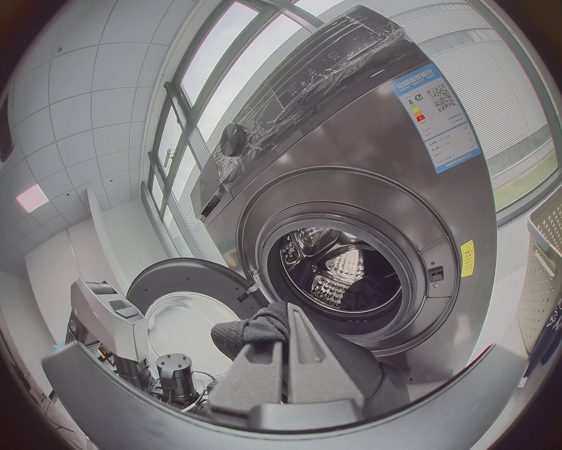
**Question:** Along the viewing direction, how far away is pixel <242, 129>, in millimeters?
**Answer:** Roughly 220 millimetres from the viewpoint.

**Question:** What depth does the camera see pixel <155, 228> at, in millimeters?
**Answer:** Depth: 2983 millimetres.

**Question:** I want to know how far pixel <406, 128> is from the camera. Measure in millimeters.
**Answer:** Approximately 113 millimetres.

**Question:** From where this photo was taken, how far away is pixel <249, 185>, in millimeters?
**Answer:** 264 millimetres or so.

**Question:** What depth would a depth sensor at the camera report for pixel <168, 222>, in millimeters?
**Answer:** 2901 millimetres, roughly.

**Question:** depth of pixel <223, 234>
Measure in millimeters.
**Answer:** Pixel <223, 234> sits about 383 millimetres away.

